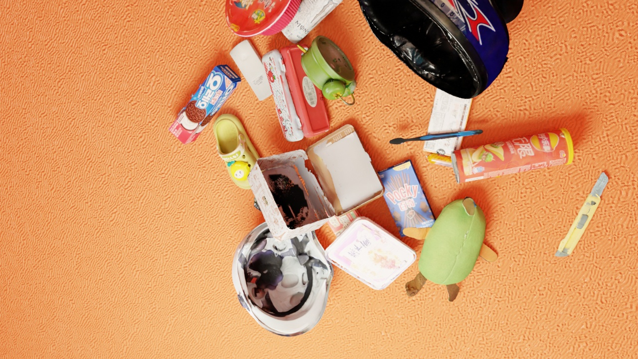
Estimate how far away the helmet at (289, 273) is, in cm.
106.2
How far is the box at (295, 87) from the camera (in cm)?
101.4
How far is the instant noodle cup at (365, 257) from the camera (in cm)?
102.5
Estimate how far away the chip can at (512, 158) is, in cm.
90.4
